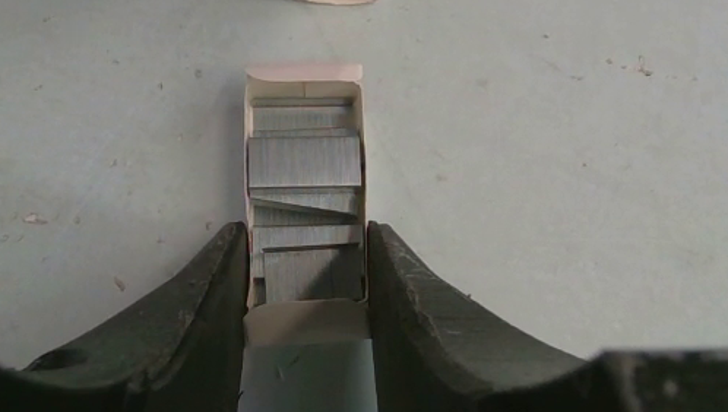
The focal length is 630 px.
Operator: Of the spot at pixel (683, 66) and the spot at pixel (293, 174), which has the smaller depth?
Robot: The spot at pixel (293, 174).
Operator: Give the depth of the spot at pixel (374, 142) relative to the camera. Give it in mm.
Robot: 164 mm.
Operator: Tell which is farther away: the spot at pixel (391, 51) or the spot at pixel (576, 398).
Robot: The spot at pixel (391, 51).
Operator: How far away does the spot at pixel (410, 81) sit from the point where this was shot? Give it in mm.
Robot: 169 mm.
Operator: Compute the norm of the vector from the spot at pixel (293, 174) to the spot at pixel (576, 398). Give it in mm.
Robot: 112 mm.
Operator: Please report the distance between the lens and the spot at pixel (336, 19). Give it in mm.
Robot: 174 mm.
